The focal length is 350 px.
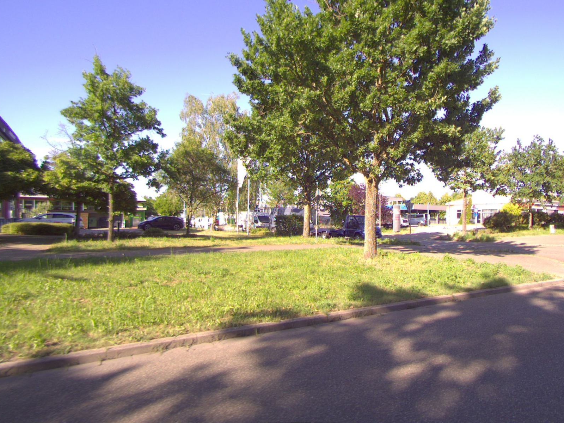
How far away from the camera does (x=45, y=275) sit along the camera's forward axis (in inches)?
327

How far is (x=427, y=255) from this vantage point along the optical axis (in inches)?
489

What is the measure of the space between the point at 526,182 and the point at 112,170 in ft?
122

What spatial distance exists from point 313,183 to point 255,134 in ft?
29.5

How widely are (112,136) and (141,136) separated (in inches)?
120

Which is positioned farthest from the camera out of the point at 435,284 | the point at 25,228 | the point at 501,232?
the point at 501,232

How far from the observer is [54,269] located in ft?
29.3

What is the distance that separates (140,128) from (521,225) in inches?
1468

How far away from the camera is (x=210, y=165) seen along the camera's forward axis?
21.6 metres

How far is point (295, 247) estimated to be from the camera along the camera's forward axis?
14293mm

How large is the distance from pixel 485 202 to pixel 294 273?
65.7 m

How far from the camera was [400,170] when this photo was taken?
12191 mm

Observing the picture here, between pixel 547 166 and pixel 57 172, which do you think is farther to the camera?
pixel 547 166

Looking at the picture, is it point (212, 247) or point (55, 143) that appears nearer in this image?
point (212, 247)

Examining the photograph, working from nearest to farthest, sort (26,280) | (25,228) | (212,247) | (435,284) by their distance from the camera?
(435,284) → (26,280) → (212,247) → (25,228)

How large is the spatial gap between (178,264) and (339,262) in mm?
4724

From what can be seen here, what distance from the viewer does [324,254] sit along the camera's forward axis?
12.5 m

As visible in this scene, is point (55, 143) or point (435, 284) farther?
point (55, 143)

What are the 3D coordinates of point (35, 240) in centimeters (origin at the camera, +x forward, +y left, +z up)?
(1578, 1069, -124)

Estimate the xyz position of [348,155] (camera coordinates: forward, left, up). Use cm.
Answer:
(1355, -264, 210)

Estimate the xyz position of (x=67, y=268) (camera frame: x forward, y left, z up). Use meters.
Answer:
(9.08, 5.40, -1.38)

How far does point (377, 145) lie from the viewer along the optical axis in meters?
11.9

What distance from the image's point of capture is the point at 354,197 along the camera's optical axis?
1671 inches
